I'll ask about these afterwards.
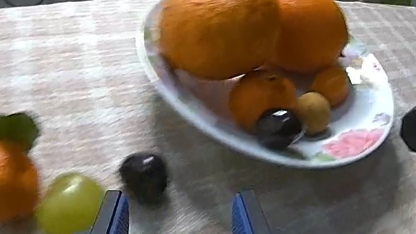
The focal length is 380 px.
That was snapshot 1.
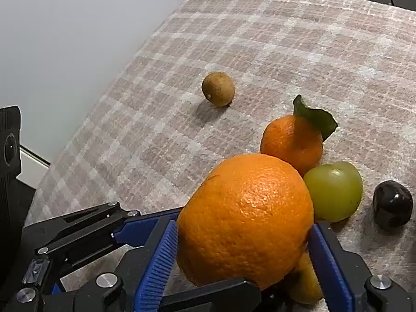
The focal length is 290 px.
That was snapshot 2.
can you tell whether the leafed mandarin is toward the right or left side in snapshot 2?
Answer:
Right
